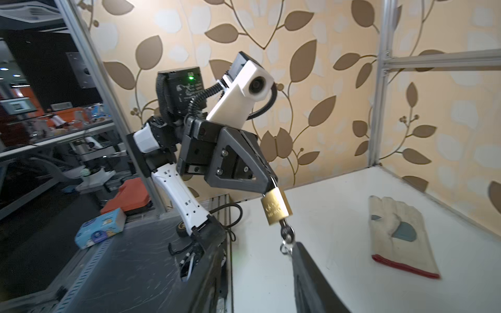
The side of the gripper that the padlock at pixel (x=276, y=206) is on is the right.
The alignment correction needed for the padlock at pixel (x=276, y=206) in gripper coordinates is 2 cm to the right and 2 cm down.
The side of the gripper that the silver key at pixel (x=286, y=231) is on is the right.
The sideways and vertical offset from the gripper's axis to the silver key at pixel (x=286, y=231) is 3 cm to the right and 4 cm down.
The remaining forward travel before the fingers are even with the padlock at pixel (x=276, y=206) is 6 cm.
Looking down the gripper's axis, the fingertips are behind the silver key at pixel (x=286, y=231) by 4 cm.
